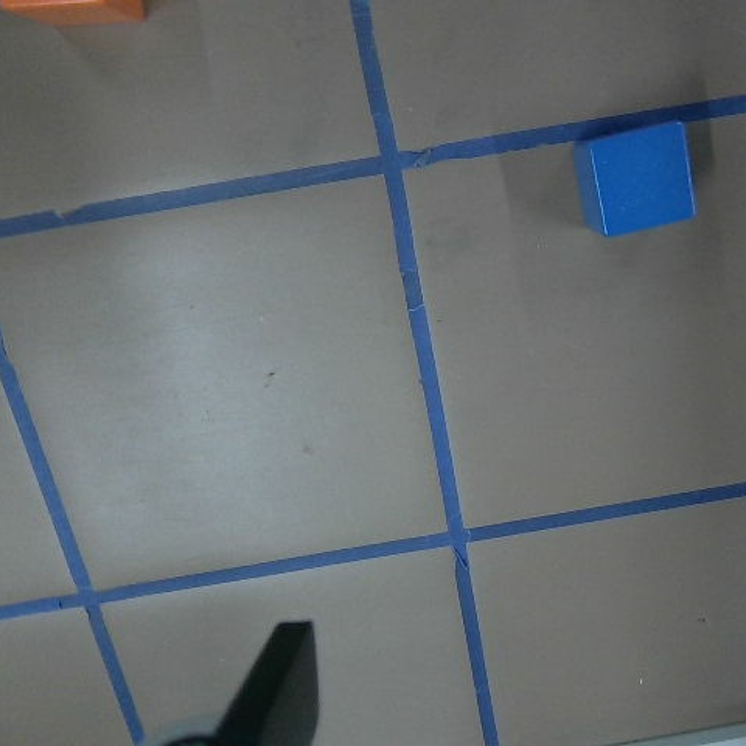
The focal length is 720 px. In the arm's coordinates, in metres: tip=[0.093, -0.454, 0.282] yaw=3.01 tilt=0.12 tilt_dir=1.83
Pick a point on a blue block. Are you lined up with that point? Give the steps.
Blue block: pixel (634, 174)
Where the gripper would land: (475, 363)
Gap right in the picture ≈ 0.082 m
Gap up in the picture ≈ 0.108 m
Picture right, in the arm's axes = (cos(yaw), sin(yaw)) = (cos(3.01), sin(3.01)) = (-0.991, 0.131)
Picture up, in the arm's axes = (-sin(yaw), cos(yaw)) = (-0.131, -0.991)
Move = gap right * picture right + gap up * picture up = 0.082 * (-0.991, 0.131) + 0.108 * (-0.131, -0.991) = (-0.095, -0.096) m
Target = tip + move = (0.093, -0.454) + (-0.095, -0.096) = (-0.002, -0.550) m
Distance to move = sqrt((-0.095)^2 + (-0.096)^2) = 0.135 m
Lined up (within 0.02 m)? 0.135 >= 0.02, so no
